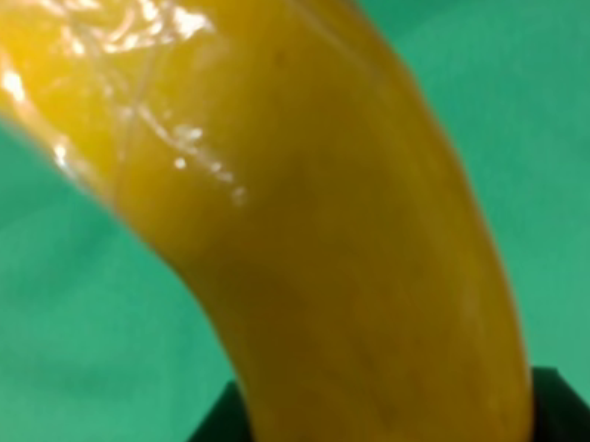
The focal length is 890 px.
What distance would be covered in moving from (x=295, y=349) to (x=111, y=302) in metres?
0.272

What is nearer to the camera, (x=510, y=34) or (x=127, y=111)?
(x=127, y=111)

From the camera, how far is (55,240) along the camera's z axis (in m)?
0.349

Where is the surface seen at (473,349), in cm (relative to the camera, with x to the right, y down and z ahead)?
(1.8, 1.3, 9.1)

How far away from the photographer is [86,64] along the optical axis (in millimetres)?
83

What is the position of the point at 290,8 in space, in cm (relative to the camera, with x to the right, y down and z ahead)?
(0.0, -2.0, 8.3)

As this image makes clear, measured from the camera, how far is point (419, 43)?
332mm

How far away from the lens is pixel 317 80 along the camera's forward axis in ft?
0.272

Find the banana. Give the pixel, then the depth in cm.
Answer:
[314, 232], 8.4 cm

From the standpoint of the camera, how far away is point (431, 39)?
1.088 feet

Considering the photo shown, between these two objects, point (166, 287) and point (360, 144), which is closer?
point (360, 144)

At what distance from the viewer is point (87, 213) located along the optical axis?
1.141 feet

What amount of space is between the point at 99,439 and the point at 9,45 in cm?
29.4

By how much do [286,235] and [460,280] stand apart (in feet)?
0.064

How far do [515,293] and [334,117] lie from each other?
26.9 cm

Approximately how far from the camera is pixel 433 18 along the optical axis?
0.331 m

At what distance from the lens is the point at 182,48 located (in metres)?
0.081
